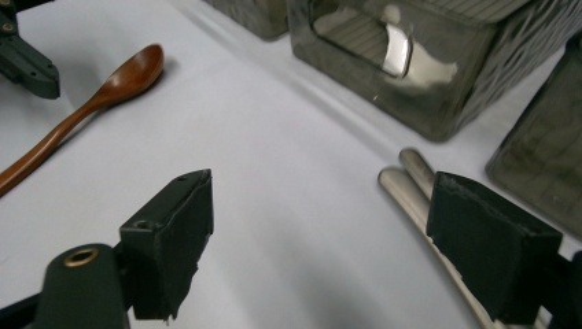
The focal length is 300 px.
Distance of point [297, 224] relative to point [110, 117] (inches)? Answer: 7.2 inches.
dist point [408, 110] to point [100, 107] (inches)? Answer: 9.0 inches.
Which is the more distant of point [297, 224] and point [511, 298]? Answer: Point [297, 224].
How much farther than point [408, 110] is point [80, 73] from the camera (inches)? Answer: 4.1 inches.
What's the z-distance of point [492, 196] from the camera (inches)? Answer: 3.0 inches.
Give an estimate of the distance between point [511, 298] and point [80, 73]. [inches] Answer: 14.0 inches.
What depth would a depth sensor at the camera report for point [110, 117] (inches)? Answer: 9.4 inches.
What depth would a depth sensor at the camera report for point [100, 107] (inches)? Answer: 9.2 inches.
